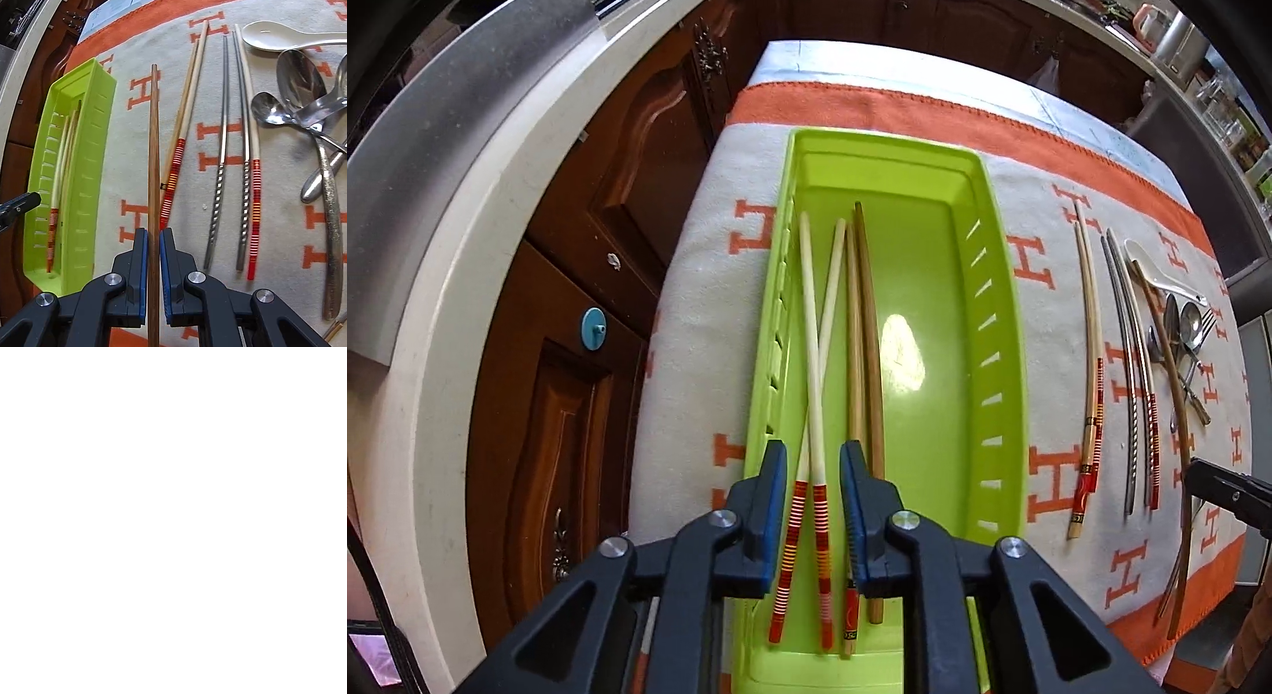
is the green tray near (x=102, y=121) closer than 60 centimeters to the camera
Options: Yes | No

Yes

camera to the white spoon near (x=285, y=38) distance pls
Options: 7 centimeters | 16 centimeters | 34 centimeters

16 centimeters

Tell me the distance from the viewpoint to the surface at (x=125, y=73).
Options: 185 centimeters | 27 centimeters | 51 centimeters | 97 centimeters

27 centimeters

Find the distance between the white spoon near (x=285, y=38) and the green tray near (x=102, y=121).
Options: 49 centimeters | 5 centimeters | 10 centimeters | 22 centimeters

22 centimeters

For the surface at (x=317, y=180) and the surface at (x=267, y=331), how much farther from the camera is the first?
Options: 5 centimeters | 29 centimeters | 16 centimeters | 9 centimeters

9 centimeters

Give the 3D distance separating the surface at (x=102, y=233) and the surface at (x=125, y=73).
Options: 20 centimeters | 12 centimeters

20 centimeters

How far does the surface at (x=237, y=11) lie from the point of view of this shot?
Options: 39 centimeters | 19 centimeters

19 centimeters

